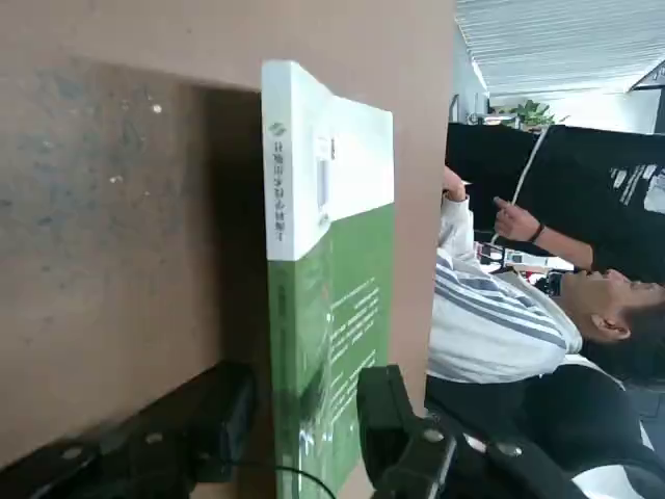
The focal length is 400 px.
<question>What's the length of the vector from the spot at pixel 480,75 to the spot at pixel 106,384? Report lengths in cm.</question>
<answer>609.9 cm</answer>
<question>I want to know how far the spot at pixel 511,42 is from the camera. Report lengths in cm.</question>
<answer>449.4 cm</answer>
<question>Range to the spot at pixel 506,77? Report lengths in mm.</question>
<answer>5324 mm</answer>
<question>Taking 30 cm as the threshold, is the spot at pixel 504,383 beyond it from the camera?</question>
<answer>yes</answer>
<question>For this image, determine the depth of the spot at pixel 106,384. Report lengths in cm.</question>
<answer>11.9 cm</answer>
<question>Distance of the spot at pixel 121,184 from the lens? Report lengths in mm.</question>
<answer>117 mm</answer>
